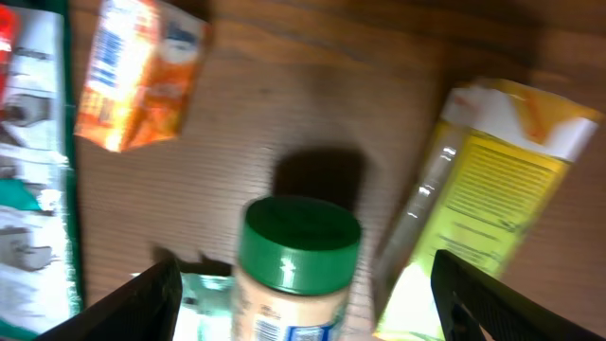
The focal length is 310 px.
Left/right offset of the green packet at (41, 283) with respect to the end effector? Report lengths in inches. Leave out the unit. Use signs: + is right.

-7.7

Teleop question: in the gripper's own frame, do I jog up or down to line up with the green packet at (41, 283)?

down

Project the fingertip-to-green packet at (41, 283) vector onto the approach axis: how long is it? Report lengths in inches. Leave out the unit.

3.9

